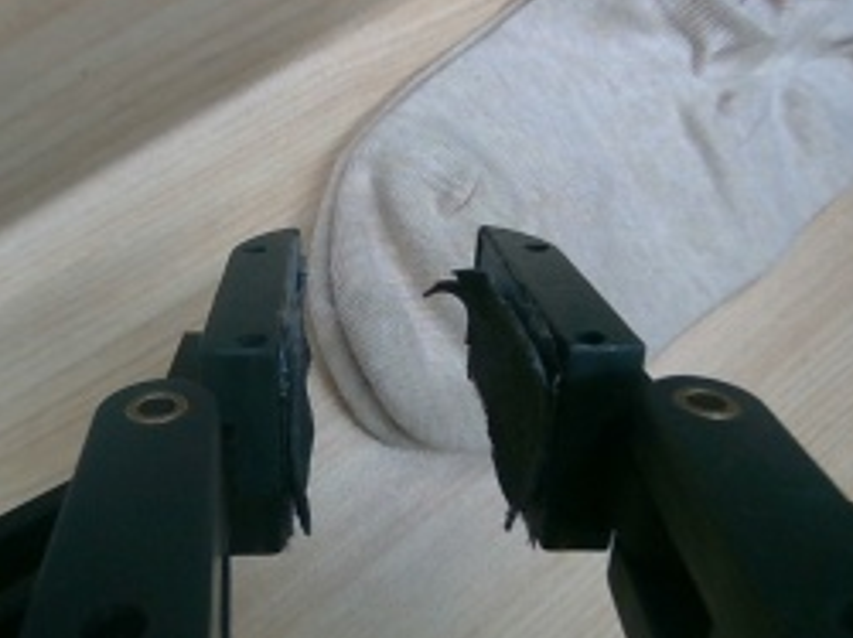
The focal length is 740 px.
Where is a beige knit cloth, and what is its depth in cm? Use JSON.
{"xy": [646, 124], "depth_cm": 17.5}
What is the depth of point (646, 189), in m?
0.174
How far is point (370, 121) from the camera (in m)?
0.158
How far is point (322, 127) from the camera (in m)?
0.155
